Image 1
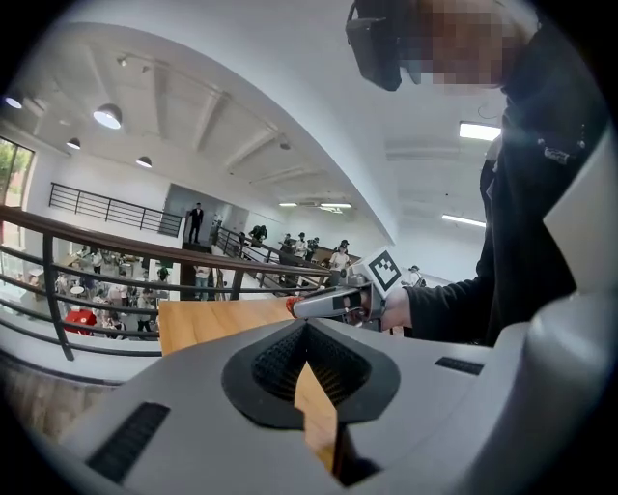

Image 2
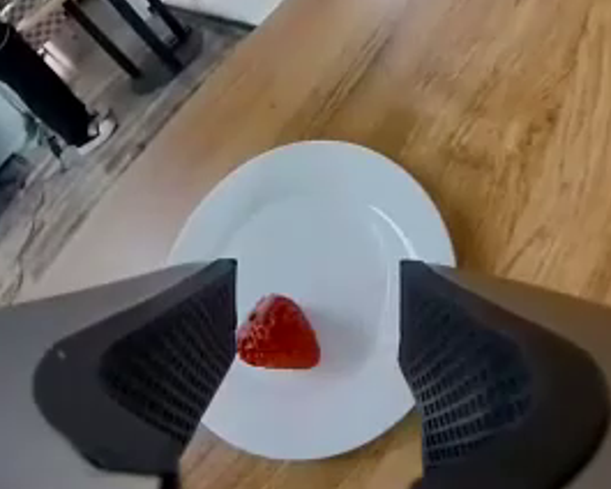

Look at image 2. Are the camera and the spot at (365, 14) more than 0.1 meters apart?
Yes.
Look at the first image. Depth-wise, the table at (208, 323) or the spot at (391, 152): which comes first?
Looks like the table at (208, 323).
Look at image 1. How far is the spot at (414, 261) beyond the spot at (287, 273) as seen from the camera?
It's 2.7 meters farther away.
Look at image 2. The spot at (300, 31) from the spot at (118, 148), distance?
Approximately 1.7 meters.
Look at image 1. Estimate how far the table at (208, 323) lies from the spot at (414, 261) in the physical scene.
My estimate is 5.1 meters.
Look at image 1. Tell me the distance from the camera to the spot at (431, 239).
Roughly 3.7 meters from the viewpoint.
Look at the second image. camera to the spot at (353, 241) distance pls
Approximately 0.2 meters.
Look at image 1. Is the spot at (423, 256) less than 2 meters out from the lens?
No.
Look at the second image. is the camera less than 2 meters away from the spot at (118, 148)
Yes.
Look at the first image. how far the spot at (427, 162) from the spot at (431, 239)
About 2.6 meters, straight-line.
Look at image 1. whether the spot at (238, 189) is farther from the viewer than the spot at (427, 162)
Yes.
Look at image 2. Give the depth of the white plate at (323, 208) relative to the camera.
0.2 meters, roughly.
